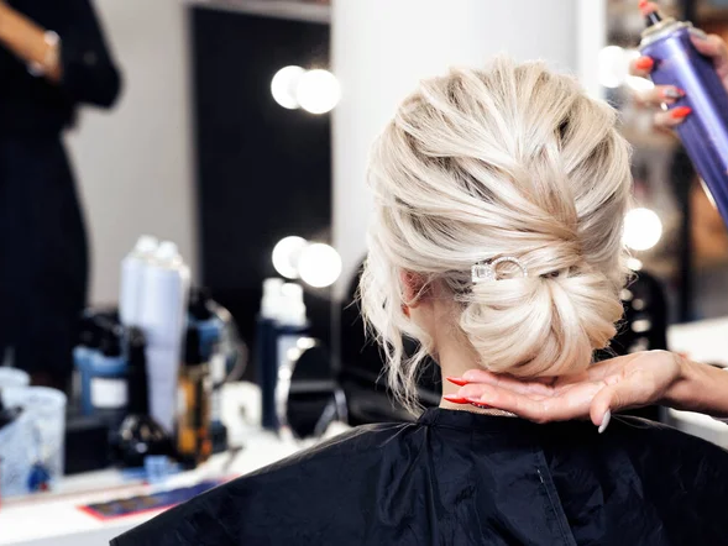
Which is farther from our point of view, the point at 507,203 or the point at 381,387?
the point at 381,387

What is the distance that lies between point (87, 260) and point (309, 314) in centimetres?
51

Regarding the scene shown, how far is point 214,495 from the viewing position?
0.96m

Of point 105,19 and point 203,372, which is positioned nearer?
point 203,372

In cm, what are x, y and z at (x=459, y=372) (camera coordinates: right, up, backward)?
(11, -11, -102)

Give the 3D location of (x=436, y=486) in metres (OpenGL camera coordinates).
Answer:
(0.08, -0.22, -0.94)

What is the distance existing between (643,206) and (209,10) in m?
1.20

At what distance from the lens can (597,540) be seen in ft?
3.04

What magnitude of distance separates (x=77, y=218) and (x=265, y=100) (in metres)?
0.55

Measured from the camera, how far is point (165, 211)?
2042mm

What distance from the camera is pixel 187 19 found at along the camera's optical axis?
2.04 meters

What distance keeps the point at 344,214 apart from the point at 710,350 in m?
0.99

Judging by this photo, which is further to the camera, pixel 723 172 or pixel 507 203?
pixel 723 172

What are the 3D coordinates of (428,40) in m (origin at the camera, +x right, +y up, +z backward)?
(0.13, 0.46, -1.78)

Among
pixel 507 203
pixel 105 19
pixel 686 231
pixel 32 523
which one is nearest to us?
pixel 507 203

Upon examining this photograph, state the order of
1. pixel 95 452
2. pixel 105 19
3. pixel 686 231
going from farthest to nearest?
pixel 686 231 > pixel 105 19 > pixel 95 452

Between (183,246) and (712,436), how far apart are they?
47.3 inches

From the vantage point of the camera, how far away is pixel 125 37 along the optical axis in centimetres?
199

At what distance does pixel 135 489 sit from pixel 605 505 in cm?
79

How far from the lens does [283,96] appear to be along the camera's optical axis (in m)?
2.05

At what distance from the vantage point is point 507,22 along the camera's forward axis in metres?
1.75

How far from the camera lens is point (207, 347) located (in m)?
1.66

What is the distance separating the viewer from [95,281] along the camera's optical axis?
6.43 feet
